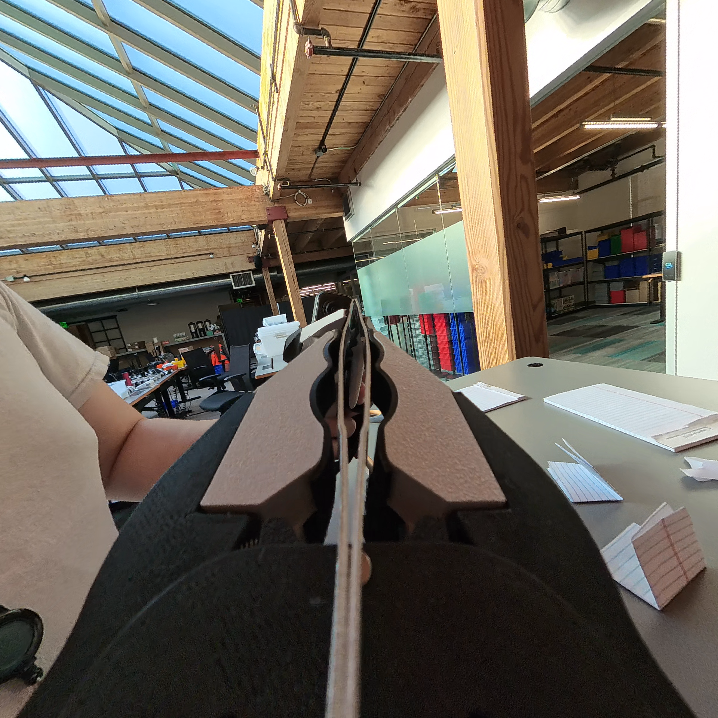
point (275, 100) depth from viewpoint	315 cm
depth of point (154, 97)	486 cm
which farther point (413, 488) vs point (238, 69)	point (238, 69)
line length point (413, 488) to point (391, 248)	483 cm
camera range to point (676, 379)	54 cm
